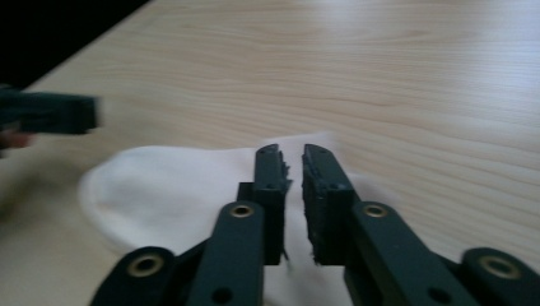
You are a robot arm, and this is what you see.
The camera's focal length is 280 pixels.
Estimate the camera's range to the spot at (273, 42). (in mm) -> approximately 287 mm
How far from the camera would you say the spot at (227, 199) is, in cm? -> approximately 16.6 cm
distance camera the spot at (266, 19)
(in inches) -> approximately 12.8 in
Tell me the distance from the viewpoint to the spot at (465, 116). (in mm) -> approximately 168 mm
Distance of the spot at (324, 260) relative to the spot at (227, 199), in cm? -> approximately 10.0 cm
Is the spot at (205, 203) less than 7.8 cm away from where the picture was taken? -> no
